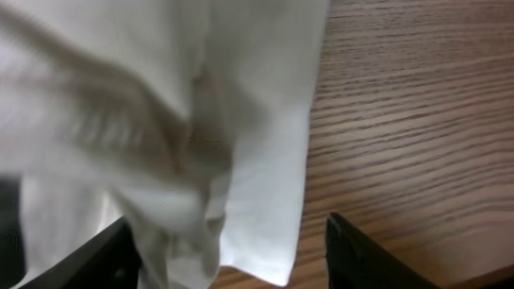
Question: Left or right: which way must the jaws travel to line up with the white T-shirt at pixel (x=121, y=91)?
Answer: left

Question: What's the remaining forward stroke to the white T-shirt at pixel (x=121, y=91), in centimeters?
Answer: 5cm

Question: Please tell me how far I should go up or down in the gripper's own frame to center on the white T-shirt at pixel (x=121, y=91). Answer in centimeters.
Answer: 3cm up

